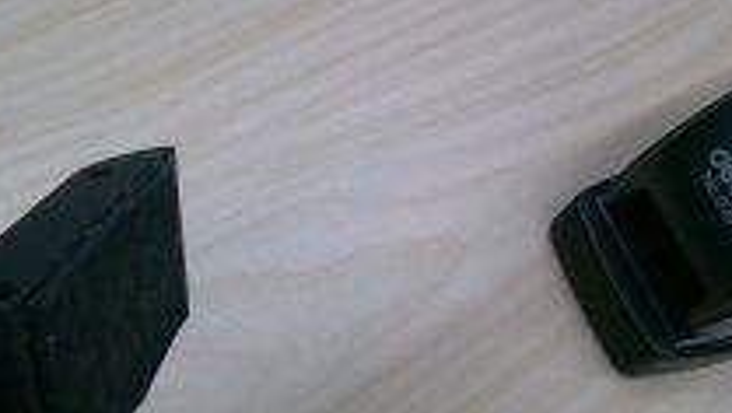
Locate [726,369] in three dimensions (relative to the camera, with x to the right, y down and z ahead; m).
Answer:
(0.091, 0.041, 0.185)

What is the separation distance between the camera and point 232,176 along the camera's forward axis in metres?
0.193

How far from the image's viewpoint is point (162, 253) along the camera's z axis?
102mm

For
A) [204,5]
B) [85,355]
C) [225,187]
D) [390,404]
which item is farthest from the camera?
[204,5]

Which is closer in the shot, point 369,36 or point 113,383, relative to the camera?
point 113,383

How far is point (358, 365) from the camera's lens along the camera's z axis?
0.174 meters

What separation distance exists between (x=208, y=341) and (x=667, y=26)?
0.172 meters

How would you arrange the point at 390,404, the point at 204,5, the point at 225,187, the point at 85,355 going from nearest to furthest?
1. the point at 85,355
2. the point at 390,404
3. the point at 225,187
4. the point at 204,5

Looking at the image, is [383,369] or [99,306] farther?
[383,369]

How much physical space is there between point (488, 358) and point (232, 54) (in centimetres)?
10.6

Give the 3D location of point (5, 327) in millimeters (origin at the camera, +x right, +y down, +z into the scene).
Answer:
(-33, 11, 72)

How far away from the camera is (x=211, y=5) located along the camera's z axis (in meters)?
0.216

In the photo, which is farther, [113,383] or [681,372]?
[681,372]

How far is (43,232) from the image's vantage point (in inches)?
3.35

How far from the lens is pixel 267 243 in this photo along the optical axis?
0.185 meters

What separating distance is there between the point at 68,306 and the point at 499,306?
124 mm

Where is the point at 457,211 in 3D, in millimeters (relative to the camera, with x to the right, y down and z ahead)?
(24, 1, 196)

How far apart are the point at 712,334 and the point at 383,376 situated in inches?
3.06

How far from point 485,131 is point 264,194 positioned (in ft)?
0.207

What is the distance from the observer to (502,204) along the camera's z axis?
198mm

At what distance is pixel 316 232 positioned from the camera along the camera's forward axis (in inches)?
7.41

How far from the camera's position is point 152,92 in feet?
0.658
